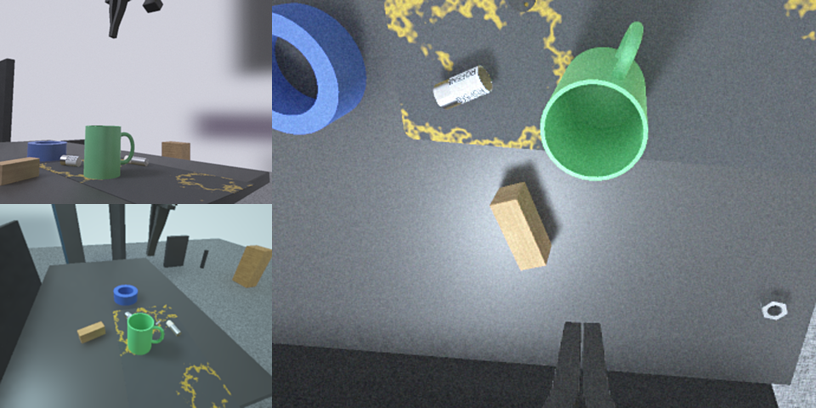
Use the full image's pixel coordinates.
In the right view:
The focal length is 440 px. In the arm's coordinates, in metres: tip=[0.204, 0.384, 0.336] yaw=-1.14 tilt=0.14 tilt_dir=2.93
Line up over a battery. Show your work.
Battery: pixel (463, 87)
Spot straight below the gripper: (617, 82)
Offset right in the image ≈ -0.143 m
Offset up in the image ≈ -0.006 m
Image right, in the arm's axes = (cos(yaw), sin(yaw)) = (cos(-1.14), sin(-1.14)) = (0.418, -0.909)
Image up, in the arm's axes = (-sin(yaw), cos(yaw)) = (0.909, 0.418)
Move = offset right * image right + offset up * image up = -0.143 * (0.418, -0.909) + (-0.006) * (0.909, 0.418) = (-0.065, 0.127) m
Target = tip + move = (0.204, 0.384) + (-0.065, 0.127) = (0.139, 0.511) m
Distance to move = sqrt((-0.065)^2 + 0.127^2) = 0.143 m
Lined up before moving (within 0.02 m)? 0.143 >= 0.02, so no
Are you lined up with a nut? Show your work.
Nut: pixel (771, 302)
Spot straight below the gripper: (617, 82)
Offset right in the image ≈ 0.192 m
Offset up in the image ≈ -0.242 m
Image right, in the arm's axes = (cos(yaw), sin(yaw)) = (cos(-1.14), sin(-1.14)) = (0.418, -0.909)
Image up, in the arm's axes = (-sin(yaw), cos(yaw)) = (0.909, 0.418)
Move = offset right * image right + offset up * image up = 0.192 * (0.418, -0.909) + (-0.242) * (0.909, 0.418) = (-0.140, -0.276) m
Target = tip + move = (0.204, 0.384) + (-0.140, -0.276) = (0.064, 0.108) m
Distance to move = sqrt((-0.140)^2 + (-0.276)^2) = 0.309 m
Lined up (within 0.02 m)? 0.309 >= 0.02, so no
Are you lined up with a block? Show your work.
Block: pixel (521, 226)
Spot straight below the gripper: (617, 82)
Offset right in the image ≈ -0.090 m
Offset up in the image ≈ -0.149 m
Image right, in the arm's axes = (cos(yaw), sin(yaw)) = (cos(-1.14), sin(-1.14)) = (0.418, -0.909)
Image up, in the arm's axes = (-sin(yaw), cos(yaw)) = (0.909, 0.418)
Move = offset right * image right + offset up * image up = -0.090 * (0.418, -0.909) + (-0.149) * (0.909, 0.418) = (-0.173, 0.020) m
Target = tip + move = (0.204, 0.384) + (-0.173, 0.020) = (0.031, 0.404) m
Distance to move = sqrt((-0.173)^2 + 0.020^2) = 0.174 m
Lined up (within 0.02 m)? 0.174 >= 0.02, so no
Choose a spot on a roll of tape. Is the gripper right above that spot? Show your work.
Roll of tape: pixel (324, 56)
Spot straight below the gripper: (617, 82)
Offset right in the image ≈ -0.258 m
Offset up in the image ≈ 0.022 m
Image right, in the arm's axes = (cos(yaw), sin(yaw)) = (cos(-1.14), sin(-1.14)) = (0.418, -0.909)
Image up, in the arm's axes = (-sin(yaw), cos(yaw)) = (0.909, 0.418)
Move = offset right * image right + offset up * image up = -0.258 * (0.418, -0.909) + 0.022 * (0.909, 0.418) = (-0.088, 0.244) m
Target = tip + move = (0.204, 0.384) + (-0.088, 0.244) = (0.116, 0.628) m
Distance to move = sqrt((-0.088)^2 + 0.244^2) = 0.259 m
Lined up (within 0.02 m)? 0.259 >= 0.02, so no
